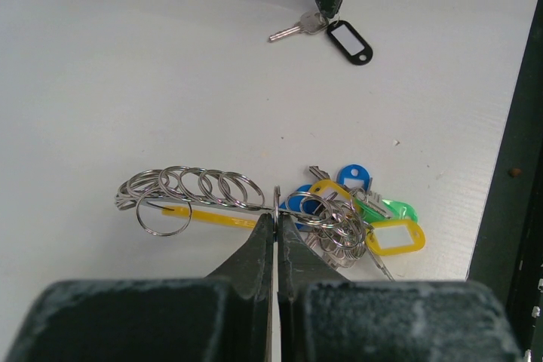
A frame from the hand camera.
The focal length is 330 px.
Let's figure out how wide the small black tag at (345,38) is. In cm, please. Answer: The small black tag at (345,38): about 2.1 cm.
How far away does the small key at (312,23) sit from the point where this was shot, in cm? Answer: 28.1 cm or so.
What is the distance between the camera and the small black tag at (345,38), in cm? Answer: Roughly 27.3 cm from the viewpoint.
